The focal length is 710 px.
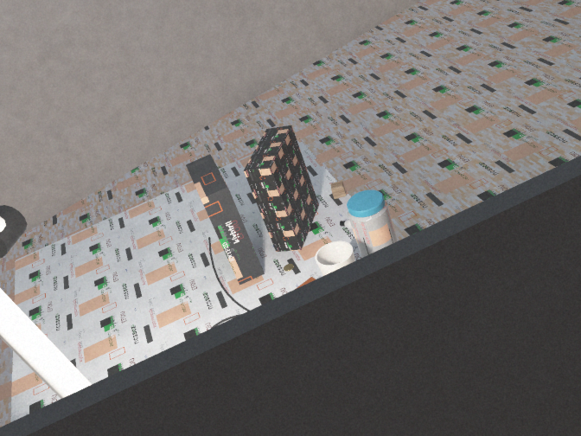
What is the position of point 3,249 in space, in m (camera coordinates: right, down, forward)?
(-0.433, 0.048, 1.062)

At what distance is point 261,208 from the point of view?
145.5 cm

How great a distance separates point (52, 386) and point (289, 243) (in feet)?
2.082

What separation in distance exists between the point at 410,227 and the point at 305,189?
1233mm

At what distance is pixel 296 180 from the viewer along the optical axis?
1.503 meters

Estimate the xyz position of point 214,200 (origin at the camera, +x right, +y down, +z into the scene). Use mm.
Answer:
(-144, -34, 1354)

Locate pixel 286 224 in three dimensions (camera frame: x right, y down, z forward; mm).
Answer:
(-8, 13, 1463)

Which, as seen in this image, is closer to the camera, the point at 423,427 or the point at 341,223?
the point at 423,427

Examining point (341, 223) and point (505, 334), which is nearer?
point (505, 334)

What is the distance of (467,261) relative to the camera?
520 millimetres

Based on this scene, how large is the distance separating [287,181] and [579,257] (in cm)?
93.6

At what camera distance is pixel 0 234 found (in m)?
1.049

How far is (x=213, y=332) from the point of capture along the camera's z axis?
496mm

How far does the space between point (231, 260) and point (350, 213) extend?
0.910 ft

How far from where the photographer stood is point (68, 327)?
5.005ft

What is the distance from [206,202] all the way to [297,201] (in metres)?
0.229

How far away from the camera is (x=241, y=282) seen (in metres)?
1.460

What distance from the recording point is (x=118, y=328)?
1.469 metres

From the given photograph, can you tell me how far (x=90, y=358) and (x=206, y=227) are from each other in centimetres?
42.6

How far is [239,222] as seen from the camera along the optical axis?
1393mm
